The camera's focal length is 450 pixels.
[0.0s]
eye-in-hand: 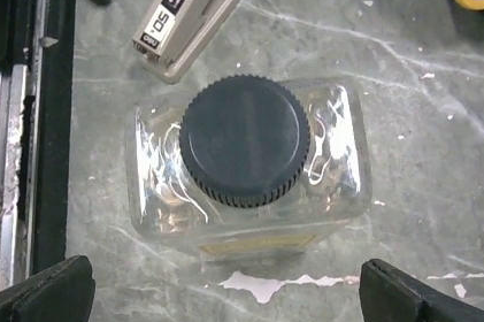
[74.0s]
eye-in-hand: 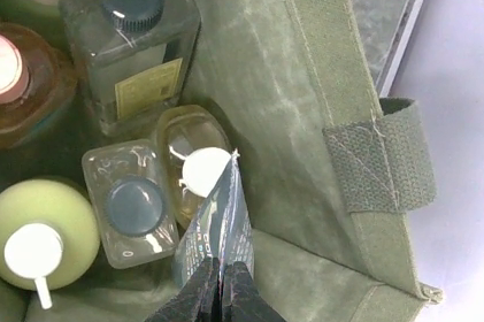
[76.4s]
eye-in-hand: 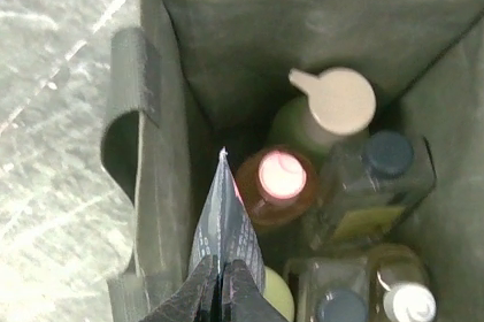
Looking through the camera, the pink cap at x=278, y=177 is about 29.5 cm away.
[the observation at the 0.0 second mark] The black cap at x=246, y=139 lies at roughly 11.9 cm from the camera.
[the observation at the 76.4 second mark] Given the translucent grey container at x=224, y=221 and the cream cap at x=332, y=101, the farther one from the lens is the cream cap.
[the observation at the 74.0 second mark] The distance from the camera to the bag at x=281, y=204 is 28.1 cm.
